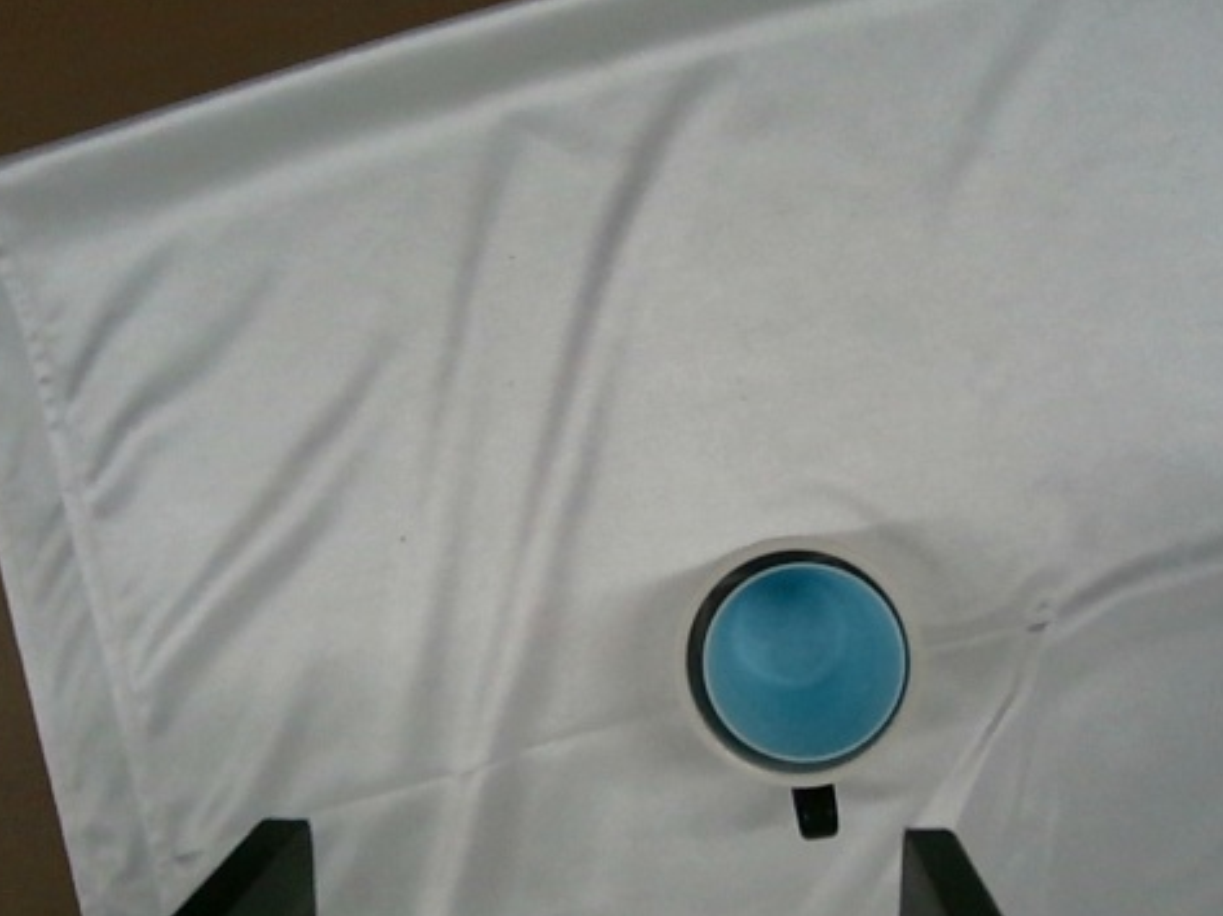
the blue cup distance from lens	393 mm
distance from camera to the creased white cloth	459 mm
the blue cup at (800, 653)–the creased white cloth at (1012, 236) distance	220 mm
